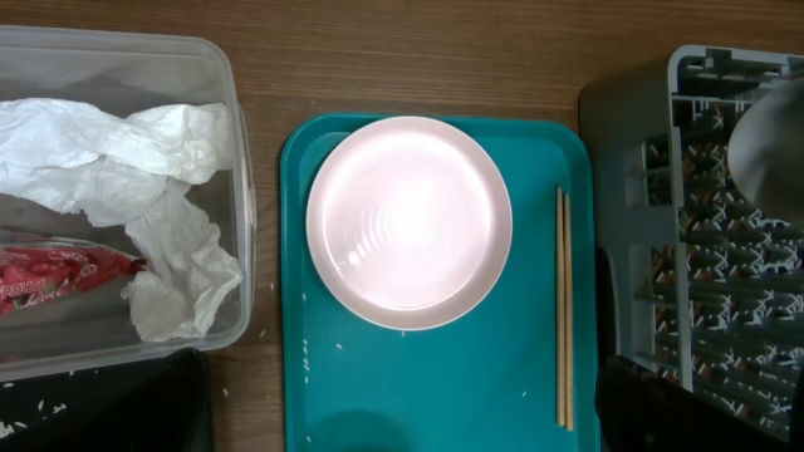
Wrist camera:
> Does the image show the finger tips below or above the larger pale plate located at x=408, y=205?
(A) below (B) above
A
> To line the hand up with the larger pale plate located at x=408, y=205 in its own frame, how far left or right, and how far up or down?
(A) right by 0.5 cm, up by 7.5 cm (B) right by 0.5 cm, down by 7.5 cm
B
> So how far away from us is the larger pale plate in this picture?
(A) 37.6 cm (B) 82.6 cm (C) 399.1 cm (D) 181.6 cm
A
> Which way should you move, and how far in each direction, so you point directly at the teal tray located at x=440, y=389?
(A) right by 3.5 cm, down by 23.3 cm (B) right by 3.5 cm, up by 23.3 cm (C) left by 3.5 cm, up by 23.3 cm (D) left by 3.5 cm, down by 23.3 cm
A
